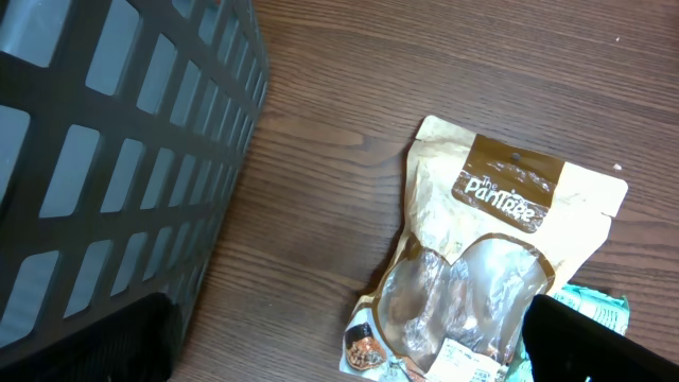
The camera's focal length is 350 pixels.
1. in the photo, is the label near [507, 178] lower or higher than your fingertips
higher
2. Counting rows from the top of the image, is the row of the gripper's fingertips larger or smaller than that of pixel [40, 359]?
smaller
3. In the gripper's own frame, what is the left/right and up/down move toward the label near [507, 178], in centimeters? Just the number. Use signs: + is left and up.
(-12.8, -3.4)
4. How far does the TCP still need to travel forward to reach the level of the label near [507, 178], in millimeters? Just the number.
170
